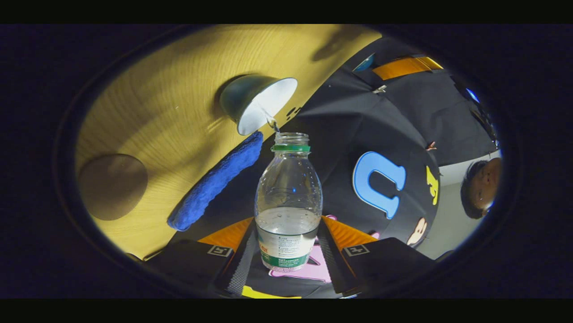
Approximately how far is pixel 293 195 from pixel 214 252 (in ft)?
0.245

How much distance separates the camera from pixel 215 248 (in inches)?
2.99

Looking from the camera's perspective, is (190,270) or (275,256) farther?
(275,256)

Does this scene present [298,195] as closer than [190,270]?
No

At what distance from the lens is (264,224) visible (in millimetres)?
117

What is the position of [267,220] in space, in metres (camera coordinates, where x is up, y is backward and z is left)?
(-0.042, -0.116, 0.013)

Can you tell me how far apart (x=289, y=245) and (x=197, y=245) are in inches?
2.97

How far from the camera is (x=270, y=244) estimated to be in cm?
11.9

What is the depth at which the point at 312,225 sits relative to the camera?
118mm

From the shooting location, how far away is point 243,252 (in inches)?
3.30

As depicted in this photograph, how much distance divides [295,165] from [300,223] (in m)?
0.054

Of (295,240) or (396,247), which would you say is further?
(295,240)

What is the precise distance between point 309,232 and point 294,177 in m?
0.055

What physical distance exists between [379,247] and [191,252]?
11.8 centimetres

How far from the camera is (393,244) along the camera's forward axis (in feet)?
0.219

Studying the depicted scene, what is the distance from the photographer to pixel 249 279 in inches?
14.41

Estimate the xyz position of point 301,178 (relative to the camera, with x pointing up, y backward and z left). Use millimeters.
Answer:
(-2, -116, -14)

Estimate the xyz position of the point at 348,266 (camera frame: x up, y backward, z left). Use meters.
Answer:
(-0.057, -0.061, -0.037)

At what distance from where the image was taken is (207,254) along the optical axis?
0.067 meters

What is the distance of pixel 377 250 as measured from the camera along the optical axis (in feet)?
0.216

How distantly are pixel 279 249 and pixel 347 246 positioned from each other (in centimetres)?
6.1
